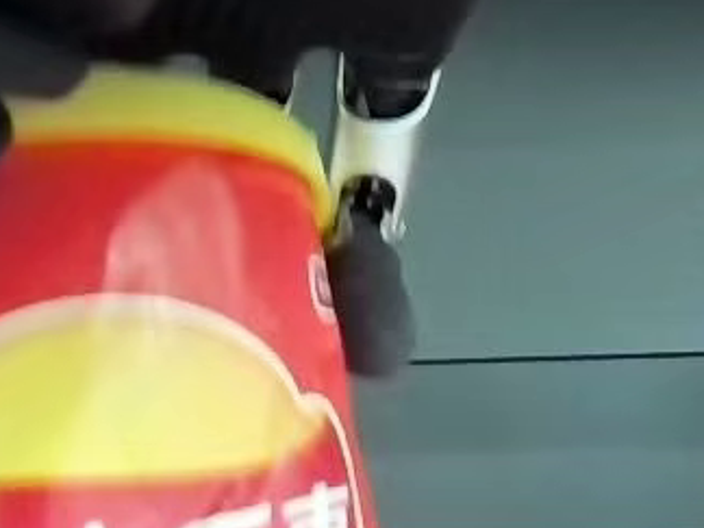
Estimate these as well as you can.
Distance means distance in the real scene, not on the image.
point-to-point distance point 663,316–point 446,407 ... 104mm.
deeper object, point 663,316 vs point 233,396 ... Point 663,316.
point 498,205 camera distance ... 344mm.
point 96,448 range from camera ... 63mm.
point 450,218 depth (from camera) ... 342mm.
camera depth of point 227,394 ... 71mm.
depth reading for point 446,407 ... 324mm.
